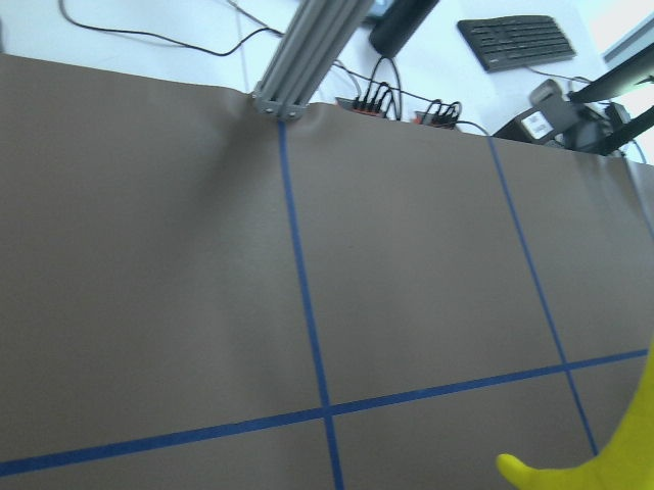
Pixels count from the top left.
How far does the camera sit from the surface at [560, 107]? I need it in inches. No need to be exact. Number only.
42
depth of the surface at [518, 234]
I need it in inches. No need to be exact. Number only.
30
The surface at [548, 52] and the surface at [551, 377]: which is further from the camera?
surface at [548, 52]
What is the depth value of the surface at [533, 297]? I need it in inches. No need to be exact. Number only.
28
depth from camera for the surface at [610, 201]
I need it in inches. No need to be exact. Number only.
37
